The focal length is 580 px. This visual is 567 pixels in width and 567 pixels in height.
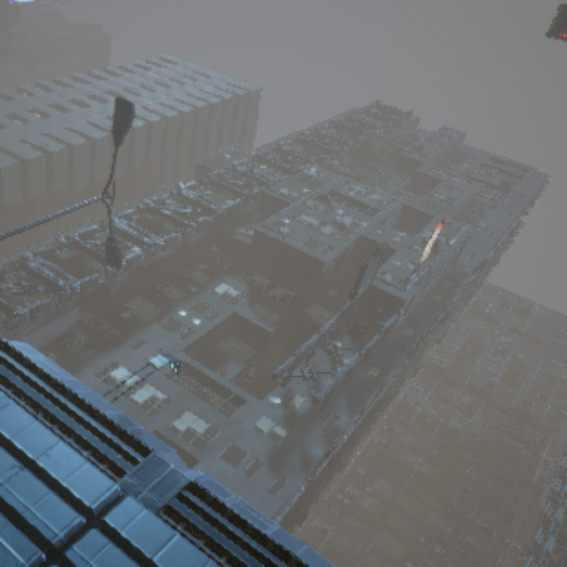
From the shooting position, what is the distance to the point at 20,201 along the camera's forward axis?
5329 centimetres

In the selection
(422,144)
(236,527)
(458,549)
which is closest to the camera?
(236,527)

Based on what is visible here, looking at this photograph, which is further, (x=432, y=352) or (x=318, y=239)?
(x=432, y=352)

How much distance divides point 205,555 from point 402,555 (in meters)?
53.1

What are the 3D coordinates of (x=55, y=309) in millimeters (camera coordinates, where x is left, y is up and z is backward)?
(13917, -1530, -33689)

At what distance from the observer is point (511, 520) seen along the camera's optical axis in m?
64.3

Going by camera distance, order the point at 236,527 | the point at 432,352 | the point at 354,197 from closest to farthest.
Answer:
the point at 236,527 < the point at 354,197 < the point at 432,352

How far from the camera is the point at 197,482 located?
456 inches

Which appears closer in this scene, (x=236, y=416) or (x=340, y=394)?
(x=236, y=416)

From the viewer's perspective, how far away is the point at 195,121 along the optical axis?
74.6 meters

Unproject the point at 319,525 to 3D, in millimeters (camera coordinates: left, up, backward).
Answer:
(-3348, -23839, -56928)

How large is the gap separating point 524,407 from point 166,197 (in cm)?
5434

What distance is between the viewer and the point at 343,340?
1596 inches

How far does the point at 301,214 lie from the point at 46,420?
37.8m

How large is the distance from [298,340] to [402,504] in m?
29.5

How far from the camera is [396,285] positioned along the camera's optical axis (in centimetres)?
4233

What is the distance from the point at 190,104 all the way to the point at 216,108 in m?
3.98

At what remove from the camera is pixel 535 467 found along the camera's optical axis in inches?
2833

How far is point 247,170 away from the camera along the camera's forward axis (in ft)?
179

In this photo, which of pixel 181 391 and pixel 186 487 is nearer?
pixel 186 487

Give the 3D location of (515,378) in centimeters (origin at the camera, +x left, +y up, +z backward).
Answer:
(-3012, -1324, -8539)

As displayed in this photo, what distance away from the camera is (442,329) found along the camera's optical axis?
5742 cm

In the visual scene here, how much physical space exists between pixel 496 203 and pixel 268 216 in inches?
1114
